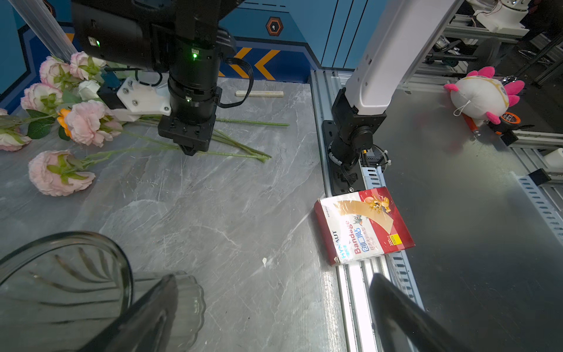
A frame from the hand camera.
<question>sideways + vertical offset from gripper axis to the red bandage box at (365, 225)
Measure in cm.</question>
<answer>Right: 15.7 centimeters, down: 13.7 centimeters</answer>
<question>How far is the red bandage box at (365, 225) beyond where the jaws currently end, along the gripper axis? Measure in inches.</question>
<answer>About 7.8 inches</answer>
